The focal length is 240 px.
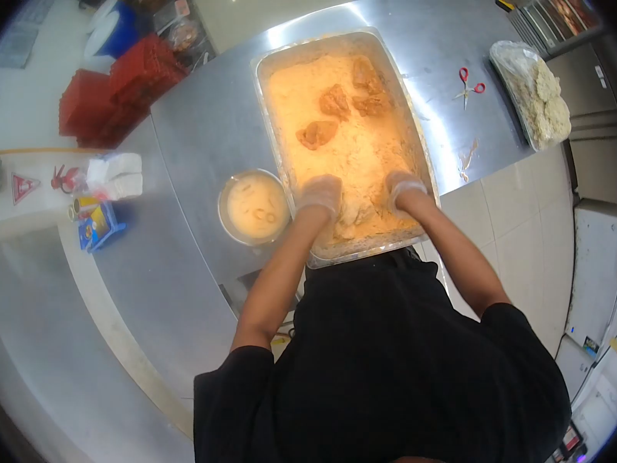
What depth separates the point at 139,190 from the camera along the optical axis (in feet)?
2.24

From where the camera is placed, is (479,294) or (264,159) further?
(264,159)

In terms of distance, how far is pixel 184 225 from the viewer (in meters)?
0.70

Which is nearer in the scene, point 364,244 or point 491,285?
point 491,285

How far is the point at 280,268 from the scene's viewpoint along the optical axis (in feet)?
1.29

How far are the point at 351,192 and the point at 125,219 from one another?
0.88 meters

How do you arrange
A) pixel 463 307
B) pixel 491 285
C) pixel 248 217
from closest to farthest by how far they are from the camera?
pixel 491 285, pixel 463 307, pixel 248 217

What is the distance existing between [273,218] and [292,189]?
14.0 cm

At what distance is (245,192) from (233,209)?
0.191ft

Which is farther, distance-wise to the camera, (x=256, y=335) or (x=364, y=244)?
(x=364, y=244)

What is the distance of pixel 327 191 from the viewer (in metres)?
0.45

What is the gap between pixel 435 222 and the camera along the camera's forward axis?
14.85 inches

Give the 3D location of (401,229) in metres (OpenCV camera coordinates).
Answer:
(0.228, -0.006, 0.549)

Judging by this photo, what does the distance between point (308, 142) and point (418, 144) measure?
271 mm

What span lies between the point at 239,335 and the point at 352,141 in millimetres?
507

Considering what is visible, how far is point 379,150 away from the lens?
0.58m

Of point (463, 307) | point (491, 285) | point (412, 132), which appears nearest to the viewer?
point (491, 285)

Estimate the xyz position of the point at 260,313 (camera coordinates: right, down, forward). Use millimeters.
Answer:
(-79, 135, 368)

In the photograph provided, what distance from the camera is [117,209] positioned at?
0.74m

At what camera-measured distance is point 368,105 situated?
525 millimetres

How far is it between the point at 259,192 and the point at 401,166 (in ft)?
1.25

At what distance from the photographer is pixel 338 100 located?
526mm

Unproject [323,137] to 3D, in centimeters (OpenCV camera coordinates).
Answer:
(3.7, -23.7, 56.4)
